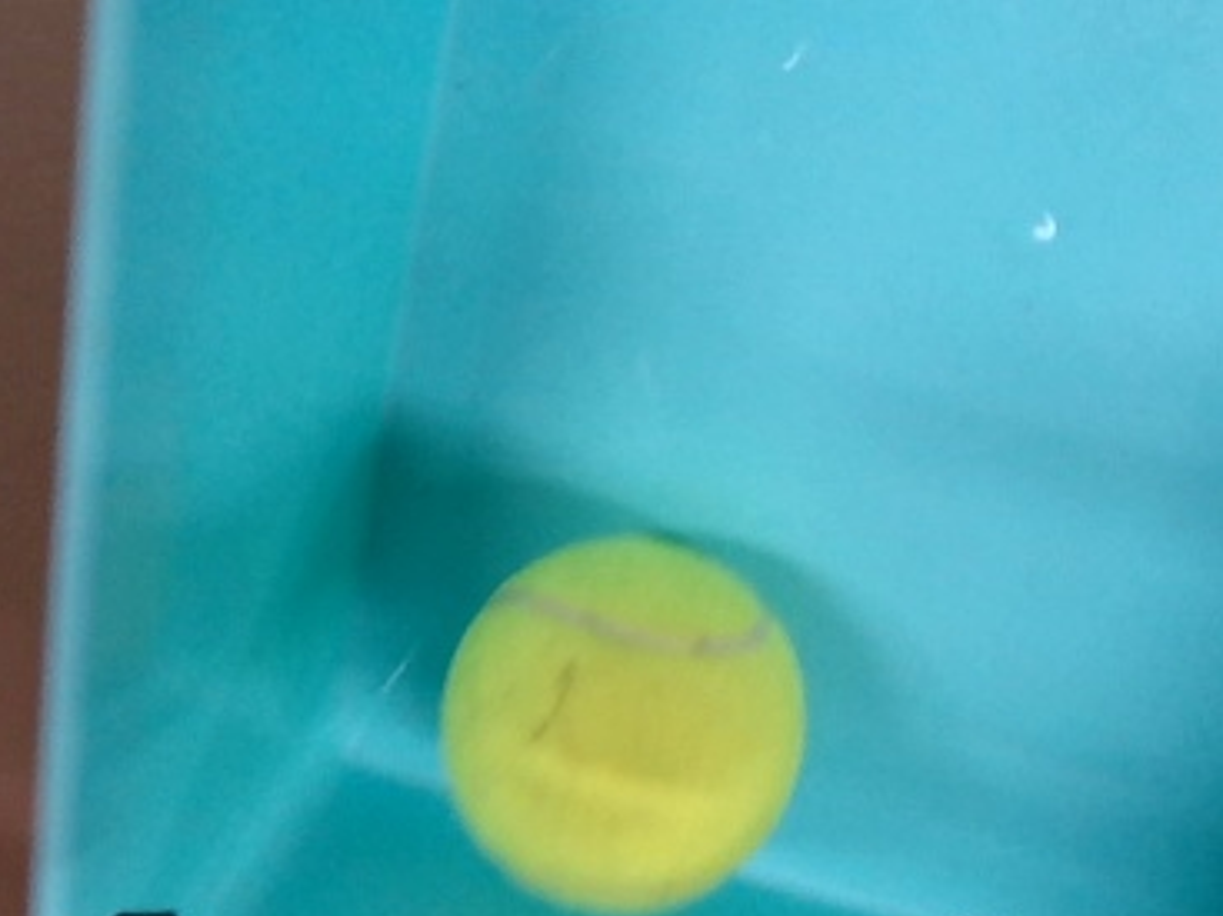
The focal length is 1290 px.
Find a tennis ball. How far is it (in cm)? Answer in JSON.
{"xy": [624, 694], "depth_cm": 24.2}
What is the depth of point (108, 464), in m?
0.175
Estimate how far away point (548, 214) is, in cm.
23.6
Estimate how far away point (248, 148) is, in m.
0.183
